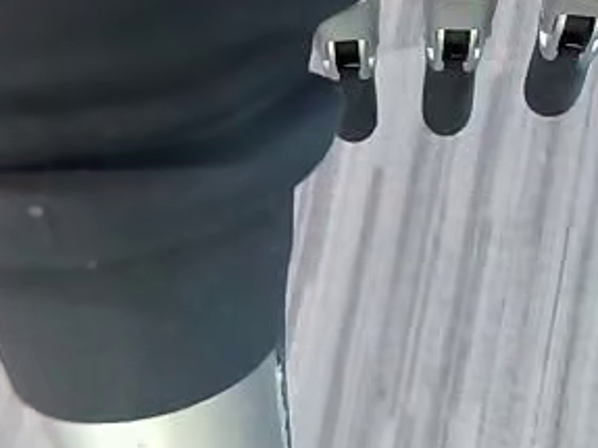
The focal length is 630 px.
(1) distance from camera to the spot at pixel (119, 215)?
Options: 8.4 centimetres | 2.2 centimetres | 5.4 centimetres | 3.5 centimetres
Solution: 5.4 centimetres
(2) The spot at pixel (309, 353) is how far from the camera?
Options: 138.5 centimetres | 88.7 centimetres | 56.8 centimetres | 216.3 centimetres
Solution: 88.7 centimetres
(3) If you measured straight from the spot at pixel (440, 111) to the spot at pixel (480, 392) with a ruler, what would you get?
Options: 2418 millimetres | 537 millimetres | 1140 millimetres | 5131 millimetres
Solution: 537 millimetres
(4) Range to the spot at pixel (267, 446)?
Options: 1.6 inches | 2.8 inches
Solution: 2.8 inches
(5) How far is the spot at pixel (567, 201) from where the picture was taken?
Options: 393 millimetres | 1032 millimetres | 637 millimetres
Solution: 637 millimetres
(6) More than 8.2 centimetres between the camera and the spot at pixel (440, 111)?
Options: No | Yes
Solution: Yes
